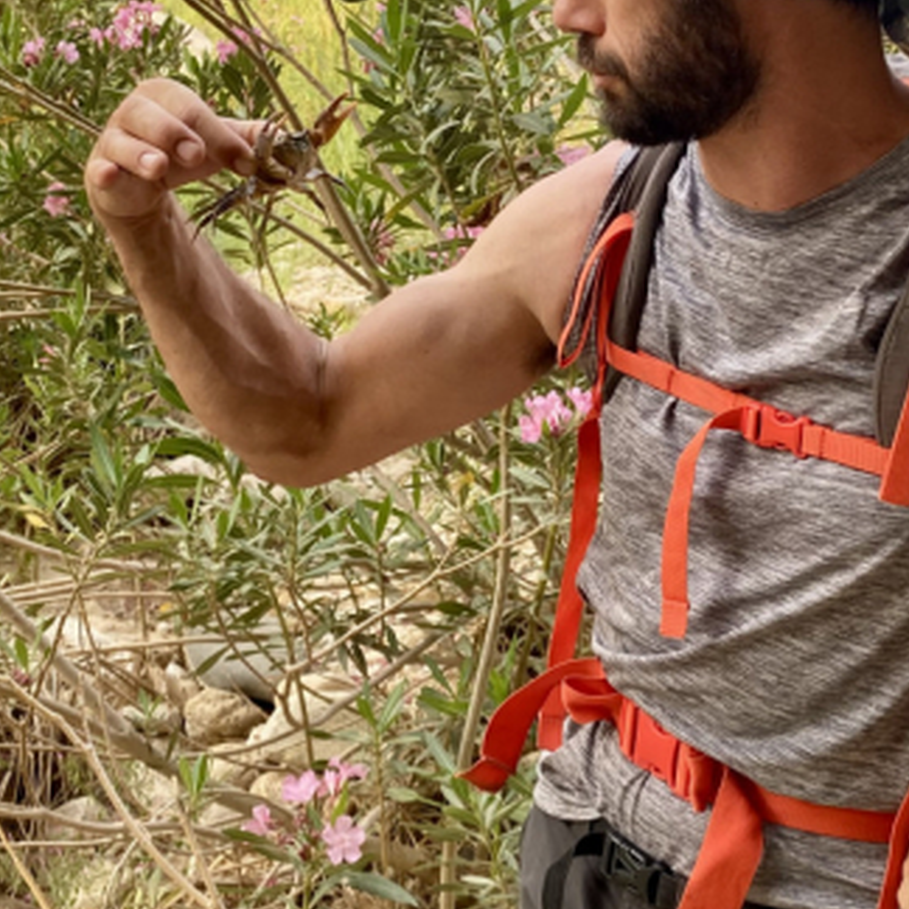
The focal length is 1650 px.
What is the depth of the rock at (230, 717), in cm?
358.2
